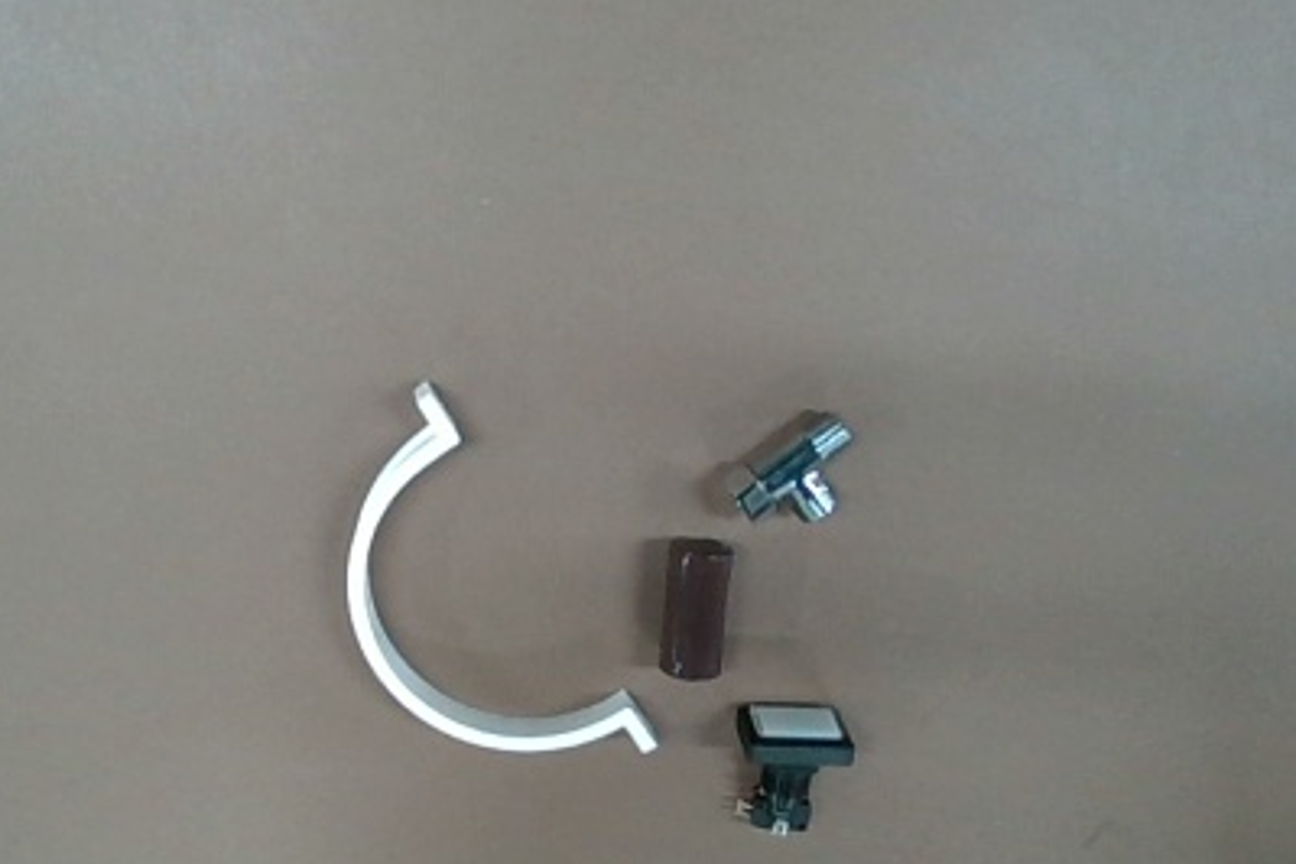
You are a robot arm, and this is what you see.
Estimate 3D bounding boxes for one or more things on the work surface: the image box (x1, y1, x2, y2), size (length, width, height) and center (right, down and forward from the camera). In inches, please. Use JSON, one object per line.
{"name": "dark brown cylinder", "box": [659, 539, 734, 682], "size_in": [2.5, 1.1, 0.8], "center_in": [0.8, 3.2, 23.1]}
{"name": "white curved plastic part", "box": [348, 380, 656, 754], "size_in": [7.8, 3.6, 0.7], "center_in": [-3.3, 3.4, 22.5]}
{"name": "black plastic part", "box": [737, 702, 854, 832], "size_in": [2.5, 1.9, 1.1], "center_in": [2.7, 6.3, 23.8]}

